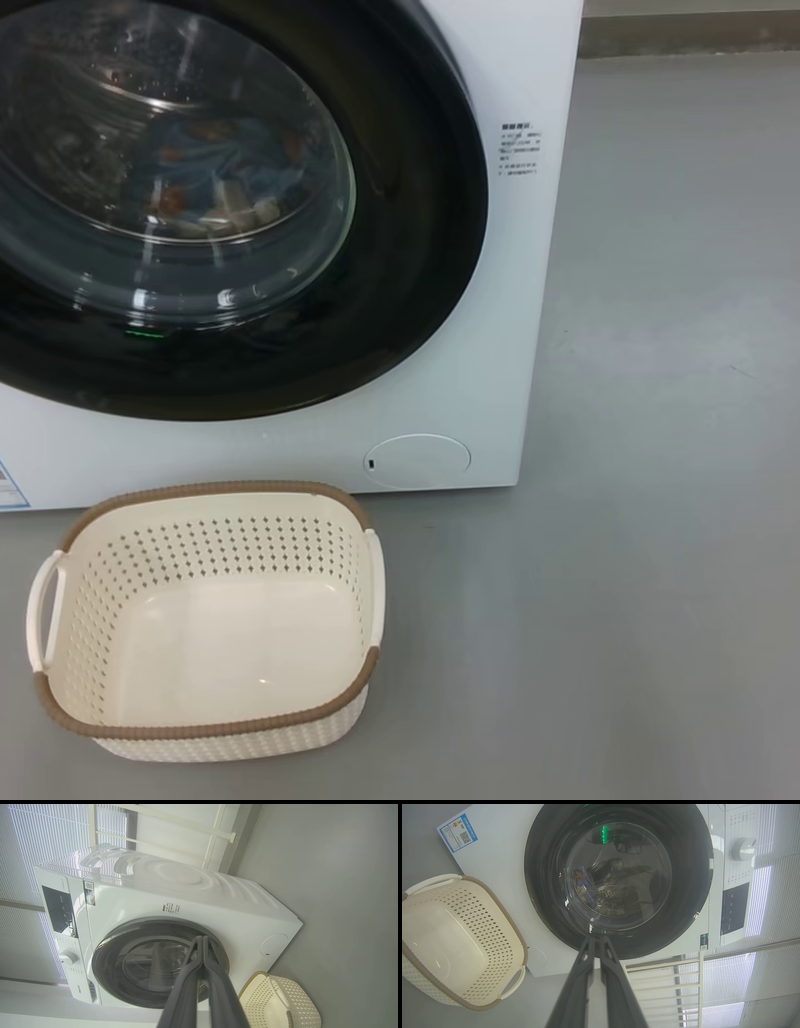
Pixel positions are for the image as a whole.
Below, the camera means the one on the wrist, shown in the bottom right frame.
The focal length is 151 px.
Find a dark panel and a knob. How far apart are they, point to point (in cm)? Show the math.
Dark panel: pixel (734, 908), depth ≈ 42.5 cm
Knob: pixel (744, 848), depth ≈ 34.5 cm
Gap in the image plane ≈ 14.7 cm
Depth gap = 42.5 - 34.5 = 8.0 cm
Total distance = √(gap in the image plane² + depth gap²) = √(14.7² + 8.0²) = 16.7 cm
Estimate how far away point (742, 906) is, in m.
0.425
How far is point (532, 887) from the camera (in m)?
0.409
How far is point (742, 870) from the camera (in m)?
0.379
